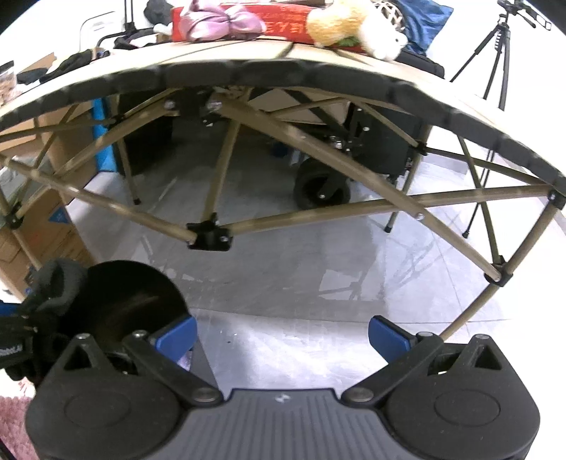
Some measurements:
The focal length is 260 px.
Input: How much extra depth does the wheeled black cart at (x=321, y=191) have over the folding table at (x=247, y=75)?
A) 6 centimeters B) 63 centimeters C) 29 centimeters D) 14 centimeters
Output: B)
Input: From the camera's viewpoint, is the pale glossy floor at (x=300, y=290) closer in than the spot at pixel (x=462, y=164)?
A) No B) Yes
Output: B)
Input: Is it the spot at pixel (x=279, y=272) or the spot at pixel (x=240, y=437) that's closer to the camera?
A) the spot at pixel (x=279, y=272) B) the spot at pixel (x=240, y=437)
Output: B)
Input: distance from camera to the spot at pixel (x=239, y=372)?
A) 284 centimeters B) 86 centimeters C) 156 centimeters D) 47 centimeters
Output: D)
Input: Depth reading at the spot at pixel (x=391, y=180)?
A) 26 centimeters B) 92 centimeters C) 49 centimeters
Output: B)
Input: What's nearer the camera in this picture, the spot at pixel (x=413, y=265) or the spot at pixel (x=158, y=173)?
A) the spot at pixel (x=413, y=265) B) the spot at pixel (x=158, y=173)
Output: A)
Input: need distance the spot at pixel (x=391, y=180) to the wheeled black cart at (x=321, y=191)
A) 38 centimeters B) 10 centimeters C) 5 centimeters D) 20 centimeters
Output: A)
